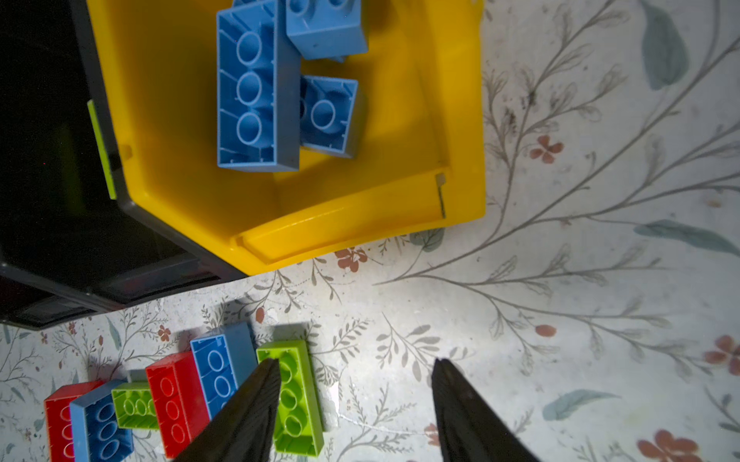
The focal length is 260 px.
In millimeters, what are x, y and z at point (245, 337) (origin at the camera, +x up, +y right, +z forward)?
(-70, -77, 175)

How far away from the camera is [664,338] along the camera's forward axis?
11.0 centimetres

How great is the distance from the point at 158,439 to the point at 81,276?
16.0 centimetres

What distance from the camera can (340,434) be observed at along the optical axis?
0.538ft

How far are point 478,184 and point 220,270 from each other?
0.128 metres

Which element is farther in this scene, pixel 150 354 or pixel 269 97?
pixel 150 354

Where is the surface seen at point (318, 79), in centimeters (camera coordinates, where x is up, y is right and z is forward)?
(6.6, -1.9, 12.4)

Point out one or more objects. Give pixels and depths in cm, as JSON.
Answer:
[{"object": "end green brick", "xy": [296, 394], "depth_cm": 16.1}]

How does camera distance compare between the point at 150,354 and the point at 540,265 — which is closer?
the point at 540,265

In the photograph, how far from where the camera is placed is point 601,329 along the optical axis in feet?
0.384

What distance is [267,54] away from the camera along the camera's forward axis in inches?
4.44

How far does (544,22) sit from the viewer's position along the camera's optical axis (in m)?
0.117

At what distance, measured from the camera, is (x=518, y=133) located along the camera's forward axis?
12.3 cm

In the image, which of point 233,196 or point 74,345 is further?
point 74,345

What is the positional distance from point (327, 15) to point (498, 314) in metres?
0.148

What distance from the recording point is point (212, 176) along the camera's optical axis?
12.1cm

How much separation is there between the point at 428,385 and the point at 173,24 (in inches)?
8.43

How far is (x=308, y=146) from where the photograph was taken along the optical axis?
0.127 metres
